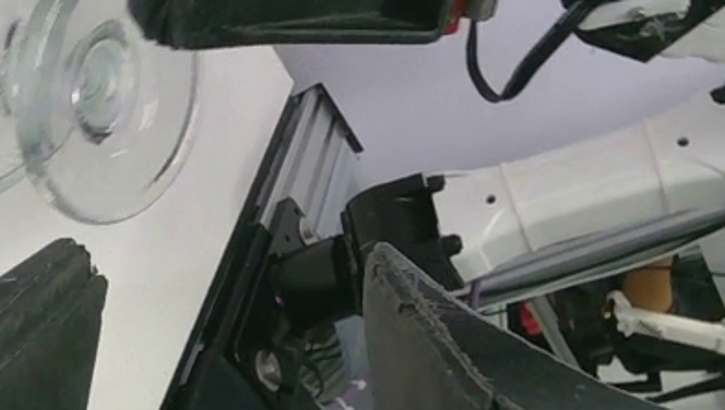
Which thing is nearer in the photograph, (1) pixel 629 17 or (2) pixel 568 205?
(1) pixel 629 17

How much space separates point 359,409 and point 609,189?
0.914 ft

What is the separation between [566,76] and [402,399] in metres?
0.762

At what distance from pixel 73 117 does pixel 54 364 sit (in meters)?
0.046

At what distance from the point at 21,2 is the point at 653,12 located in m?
0.233

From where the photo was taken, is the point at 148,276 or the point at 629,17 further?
the point at 148,276

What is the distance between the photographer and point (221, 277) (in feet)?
1.859

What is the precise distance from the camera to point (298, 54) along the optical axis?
2.762 ft

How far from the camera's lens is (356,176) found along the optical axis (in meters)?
0.882

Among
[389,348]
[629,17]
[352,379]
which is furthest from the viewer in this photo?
[352,379]

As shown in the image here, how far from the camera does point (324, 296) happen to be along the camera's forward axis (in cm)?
59.2

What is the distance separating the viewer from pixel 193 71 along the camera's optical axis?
6.82 inches

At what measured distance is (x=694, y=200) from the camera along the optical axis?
0.519 metres

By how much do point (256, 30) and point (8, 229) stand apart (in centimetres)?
28.4

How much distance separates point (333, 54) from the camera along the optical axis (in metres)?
0.841

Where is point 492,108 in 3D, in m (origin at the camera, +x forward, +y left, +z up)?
(0.855, -0.132, 0.102)

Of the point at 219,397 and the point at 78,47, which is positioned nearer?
the point at 78,47

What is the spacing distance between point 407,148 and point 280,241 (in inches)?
11.51

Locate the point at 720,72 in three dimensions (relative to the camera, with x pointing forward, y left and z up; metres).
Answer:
(0.802, -0.334, 0.126)

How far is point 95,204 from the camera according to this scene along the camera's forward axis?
0.147 metres

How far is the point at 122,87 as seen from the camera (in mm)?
149

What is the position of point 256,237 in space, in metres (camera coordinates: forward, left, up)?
(0.610, 0.083, -0.025)

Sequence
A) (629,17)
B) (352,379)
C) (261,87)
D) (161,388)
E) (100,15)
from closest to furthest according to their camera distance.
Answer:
(100,15) → (629,17) → (161,388) → (352,379) → (261,87)
